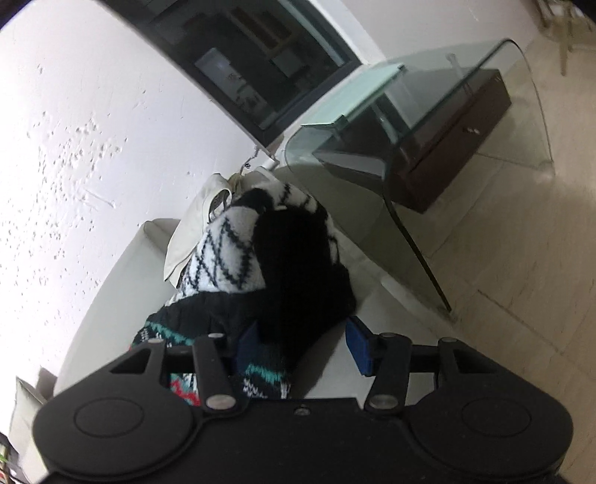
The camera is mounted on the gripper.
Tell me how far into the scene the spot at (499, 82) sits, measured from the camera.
About 33.6 centimetres.

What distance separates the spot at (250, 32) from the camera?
About 59.4 centimetres.

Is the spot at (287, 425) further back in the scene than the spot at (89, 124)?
Nope.

